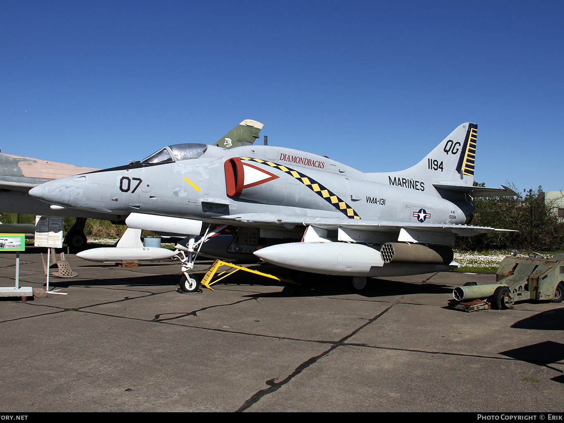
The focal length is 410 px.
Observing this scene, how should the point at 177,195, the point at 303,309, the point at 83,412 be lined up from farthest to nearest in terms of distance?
the point at 177,195 > the point at 303,309 > the point at 83,412

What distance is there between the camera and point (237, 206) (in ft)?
29.4

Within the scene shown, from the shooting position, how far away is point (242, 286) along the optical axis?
379 inches

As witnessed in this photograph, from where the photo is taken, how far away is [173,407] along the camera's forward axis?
3.16m

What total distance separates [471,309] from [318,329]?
3.06 metres

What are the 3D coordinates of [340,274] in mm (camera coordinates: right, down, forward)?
(1180, 1281, 8247)

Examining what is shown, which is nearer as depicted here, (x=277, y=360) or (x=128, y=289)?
(x=277, y=360)

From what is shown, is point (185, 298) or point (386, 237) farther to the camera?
point (386, 237)

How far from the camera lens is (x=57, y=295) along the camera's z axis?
7748 millimetres

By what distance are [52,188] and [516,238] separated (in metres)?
21.5

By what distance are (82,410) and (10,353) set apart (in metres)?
1.90

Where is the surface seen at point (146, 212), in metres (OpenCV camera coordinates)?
(-2.78, 0.02, 8.33)

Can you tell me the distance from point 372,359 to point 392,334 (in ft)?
4.00

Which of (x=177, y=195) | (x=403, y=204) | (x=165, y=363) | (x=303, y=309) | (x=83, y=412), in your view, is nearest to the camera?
(x=83, y=412)

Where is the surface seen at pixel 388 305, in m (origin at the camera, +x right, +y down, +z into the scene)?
(2.02, 1.78, 7.70)

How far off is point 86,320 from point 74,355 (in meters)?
1.60

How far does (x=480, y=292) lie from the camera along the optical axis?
7.19m

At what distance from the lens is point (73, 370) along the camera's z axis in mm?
3920

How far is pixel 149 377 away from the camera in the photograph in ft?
12.4

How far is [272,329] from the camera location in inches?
223

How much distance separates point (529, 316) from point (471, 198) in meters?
7.37

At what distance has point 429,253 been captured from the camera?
8.90 m

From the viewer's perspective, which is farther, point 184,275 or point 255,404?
point 184,275
